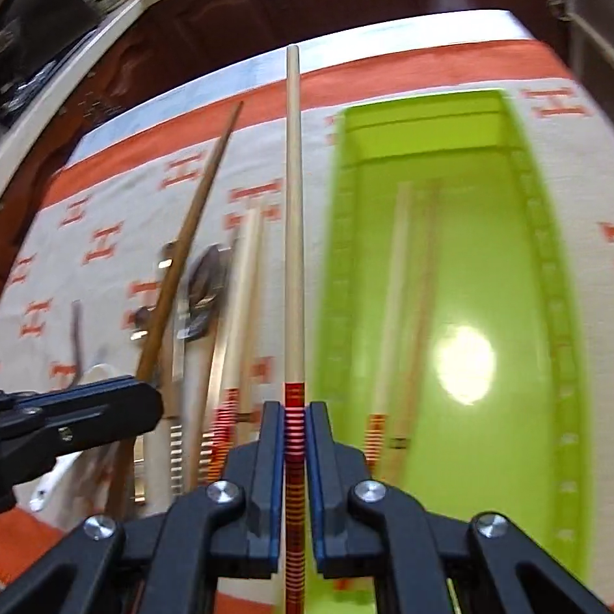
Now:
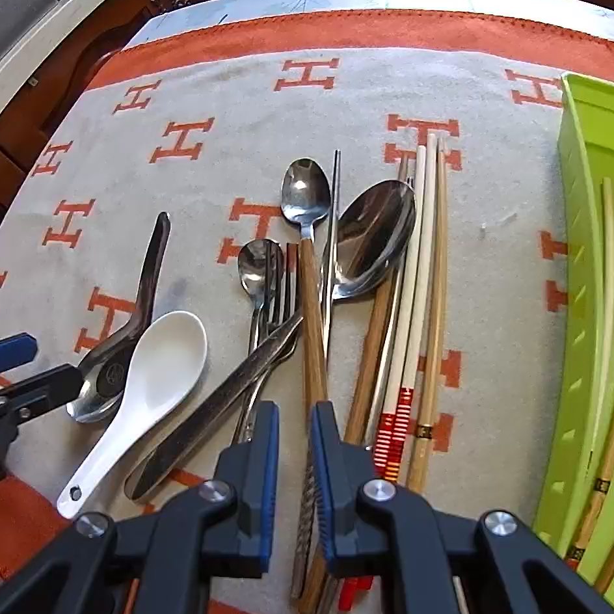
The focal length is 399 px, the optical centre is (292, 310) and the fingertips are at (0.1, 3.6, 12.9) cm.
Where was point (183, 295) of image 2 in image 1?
[104, 356]
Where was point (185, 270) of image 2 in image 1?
[105, 338]
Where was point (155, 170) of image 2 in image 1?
[87, 269]
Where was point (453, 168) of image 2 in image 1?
[272, 220]
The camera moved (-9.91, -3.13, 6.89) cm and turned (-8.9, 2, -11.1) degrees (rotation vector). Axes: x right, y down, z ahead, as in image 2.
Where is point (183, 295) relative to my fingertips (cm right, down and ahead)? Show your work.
Same point in image 1: (104, 356)
Lens distortion: too large to triangulate
Estimated depth ~ 21.9 cm
Right of the camera ~ -6.2 cm
Down from the camera ~ -0.8 cm
Offset = (right, down, depth) - fingertips = (-6.2, -0.8, 21.9) - (0.1, 3.6, 12.9) = (-6.3, -4.4, 9.0) cm
Is that point where the fingertips would close? no
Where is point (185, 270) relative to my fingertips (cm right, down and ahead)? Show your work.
Same point in image 1: (105, 338)
Lens distortion: too large to triangulate
Estimated depth ~ 22.6 cm
Right of the camera ~ -6.3 cm
Down from the camera ~ -2.3 cm
Offset = (right, down, depth) - fingertips = (-6.3, -2.3, 22.6) - (0.1, 3.6, 12.9) = (-6.4, -5.9, 9.7) cm
Is that point where the fingertips would close? no
